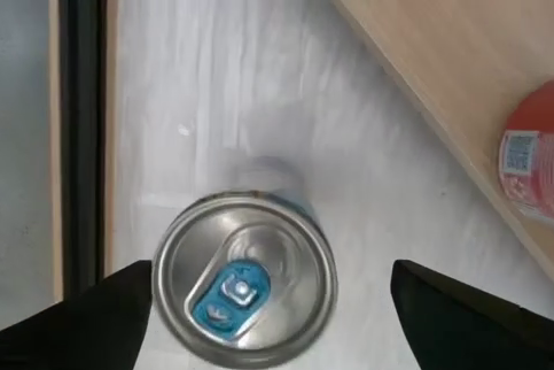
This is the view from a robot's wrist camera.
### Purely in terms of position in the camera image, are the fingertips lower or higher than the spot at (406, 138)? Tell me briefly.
The fingertips are lower in the camera image.

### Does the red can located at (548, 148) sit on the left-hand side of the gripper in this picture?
nope

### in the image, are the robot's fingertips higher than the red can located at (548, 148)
Nope.

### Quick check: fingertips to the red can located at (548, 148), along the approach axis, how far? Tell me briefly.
Estimated 3.6 cm.

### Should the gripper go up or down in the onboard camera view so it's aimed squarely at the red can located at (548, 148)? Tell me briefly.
Up from the camera's view.

